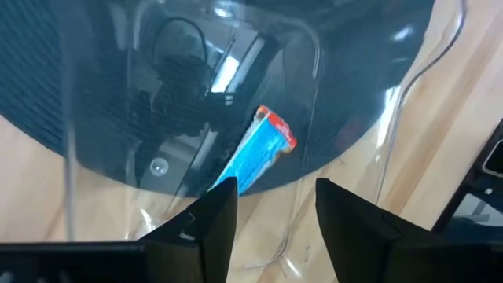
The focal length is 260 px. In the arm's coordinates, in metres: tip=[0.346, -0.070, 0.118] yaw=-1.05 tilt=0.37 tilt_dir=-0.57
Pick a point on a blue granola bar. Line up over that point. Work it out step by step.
Blue granola bar: at (263, 149)
Where the gripper would land: (223, 145)
Error right in the picture ≈ 0.023 m
Error up in the picture ≈ 0.000 m
Picture right, in the arm's axes = (cos(yaw), sin(yaw)) = (cos(-1.05), sin(-1.05)) = (0.498, -0.867)
Picture up, in the arm's axes = (-sin(yaw), cos(yaw)) = (0.867, 0.498)
Move = error right × picture right + error up × picture up = 0.023 × (0.498, -0.867) + 0.000 × (0.867, 0.498) = (0.011, -0.020) m
Goal = tip + move = (0.346, -0.070) + (0.011, -0.020) = (0.357, -0.090) m
Distance to move = √(0.011² + (-0.020)²) = 0.023 m
Already lined up (within 0.02 m)? 0.023 ≥ 0.02, so no
